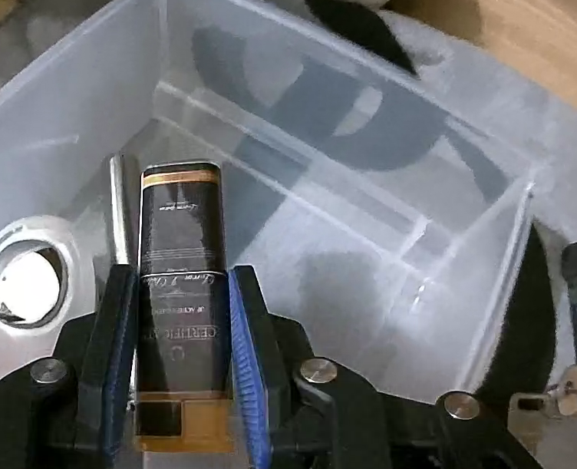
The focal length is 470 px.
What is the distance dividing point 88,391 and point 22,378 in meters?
0.012

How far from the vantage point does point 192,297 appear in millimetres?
114

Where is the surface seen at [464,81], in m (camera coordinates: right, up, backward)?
(0.111, 0.087, -0.264)

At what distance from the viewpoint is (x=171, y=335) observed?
0.111 m

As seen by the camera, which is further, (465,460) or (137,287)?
(137,287)

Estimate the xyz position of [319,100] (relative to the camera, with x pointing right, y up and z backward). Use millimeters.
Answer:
(13, 50, -175)

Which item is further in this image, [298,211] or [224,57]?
[298,211]

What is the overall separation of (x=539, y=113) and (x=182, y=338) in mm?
263

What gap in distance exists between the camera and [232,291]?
11.5 centimetres

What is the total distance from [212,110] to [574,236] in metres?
0.207

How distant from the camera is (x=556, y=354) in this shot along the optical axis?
19.9 cm

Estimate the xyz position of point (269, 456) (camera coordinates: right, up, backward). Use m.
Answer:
(-0.001, -0.037, -0.073)

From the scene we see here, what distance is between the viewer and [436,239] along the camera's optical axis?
195 mm

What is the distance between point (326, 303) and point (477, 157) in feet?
0.268

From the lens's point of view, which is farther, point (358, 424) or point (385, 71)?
point (385, 71)

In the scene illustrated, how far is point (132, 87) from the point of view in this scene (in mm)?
186

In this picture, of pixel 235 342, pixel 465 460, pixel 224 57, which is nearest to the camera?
pixel 465 460

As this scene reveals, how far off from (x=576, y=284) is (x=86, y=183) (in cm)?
24.0

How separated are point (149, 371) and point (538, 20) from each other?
1.113 ft

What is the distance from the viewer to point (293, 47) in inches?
6.31

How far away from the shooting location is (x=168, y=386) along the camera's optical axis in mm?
106

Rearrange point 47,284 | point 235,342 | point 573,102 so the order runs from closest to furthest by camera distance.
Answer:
point 235,342, point 47,284, point 573,102

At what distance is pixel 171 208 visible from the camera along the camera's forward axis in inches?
4.88
